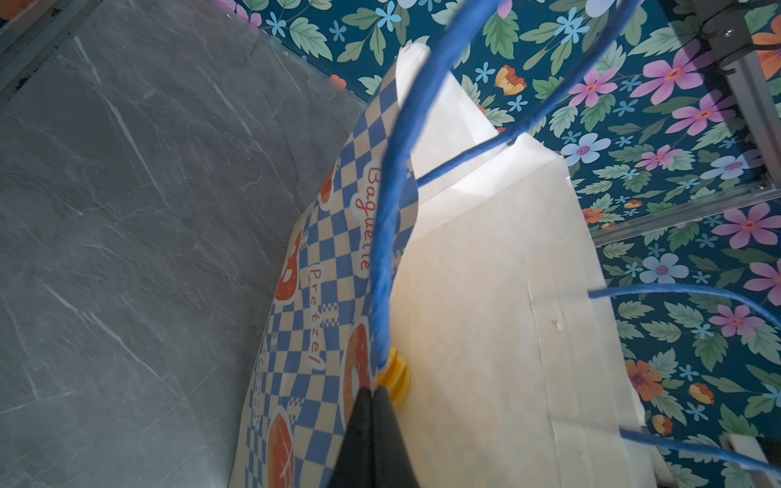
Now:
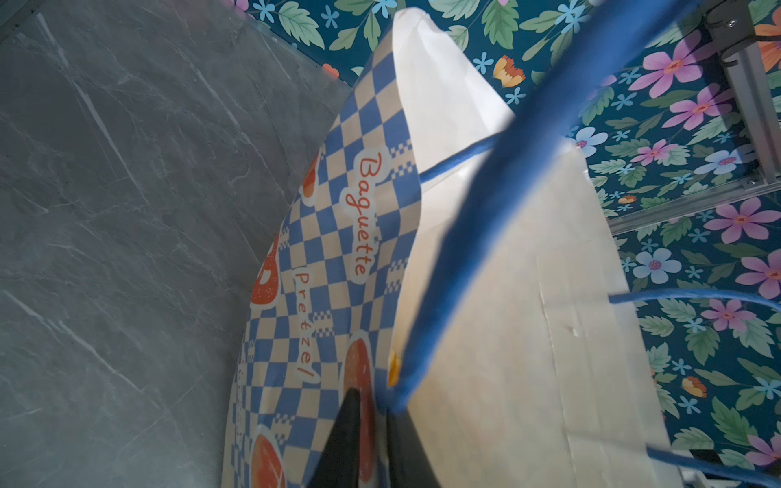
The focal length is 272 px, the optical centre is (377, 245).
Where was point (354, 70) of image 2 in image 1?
[360, 80]
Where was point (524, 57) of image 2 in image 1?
[525, 67]
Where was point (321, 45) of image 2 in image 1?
[329, 57]
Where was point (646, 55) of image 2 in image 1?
[645, 64]
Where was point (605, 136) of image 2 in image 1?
[608, 141]
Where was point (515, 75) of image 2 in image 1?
[517, 83]
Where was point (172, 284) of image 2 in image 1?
[190, 281]
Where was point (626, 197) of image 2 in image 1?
[631, 202]
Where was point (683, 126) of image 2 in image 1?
[687, 131]
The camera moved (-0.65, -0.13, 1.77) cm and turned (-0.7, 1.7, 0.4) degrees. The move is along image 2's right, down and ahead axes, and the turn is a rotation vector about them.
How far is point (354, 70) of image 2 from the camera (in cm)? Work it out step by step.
Match in image 1: (360, 80)
Lens distortion: small, but non-square pixels can throw off triangulation
Depth by eye ≈ 48.3 cm
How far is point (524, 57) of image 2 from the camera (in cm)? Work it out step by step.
Match in image 1: (525, 67)
Lens distortion: small, but non-square pixels can throw off triangulation
Depth by eye ≈ 44.5 cm
